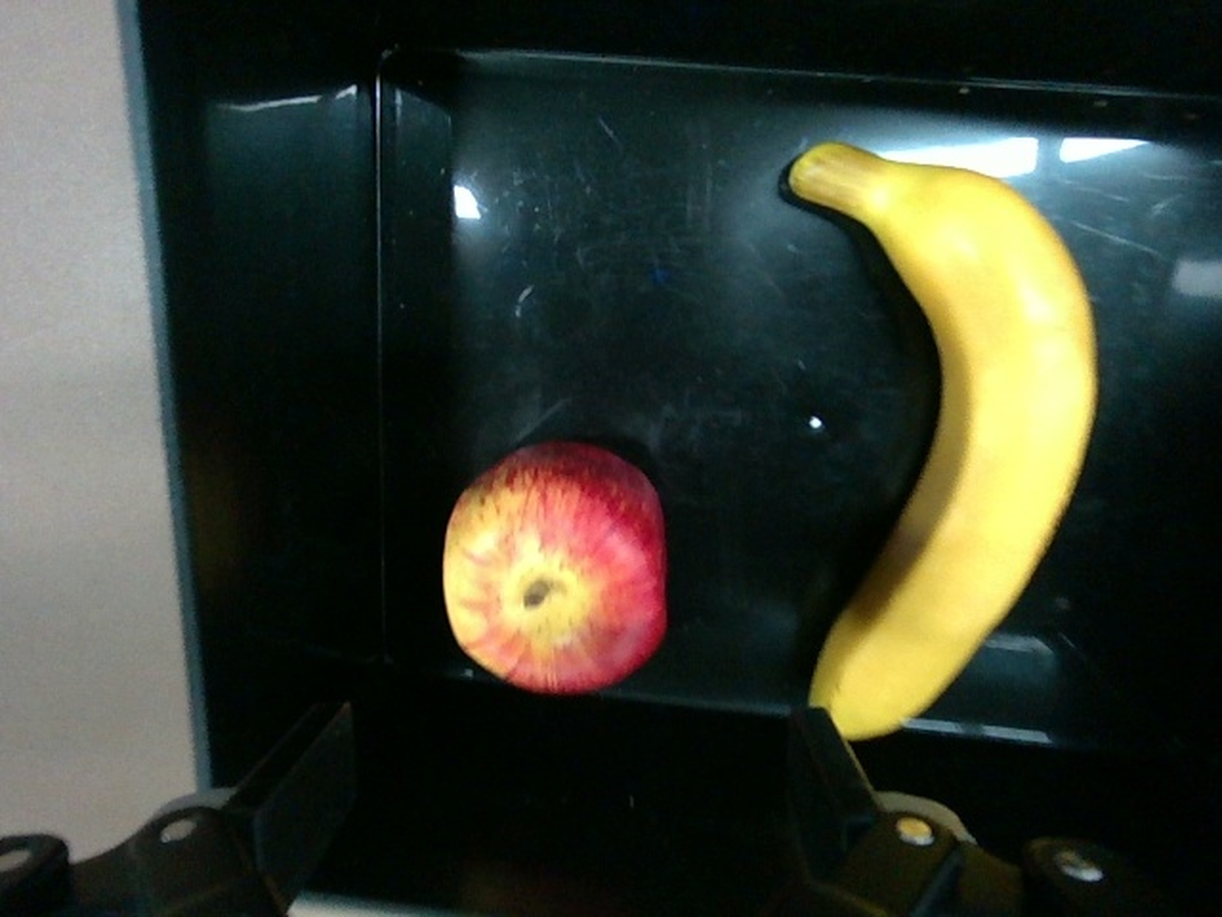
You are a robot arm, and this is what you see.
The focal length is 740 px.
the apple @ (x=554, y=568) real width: 6.1 centimeters
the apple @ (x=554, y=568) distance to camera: 19.8 centimeters
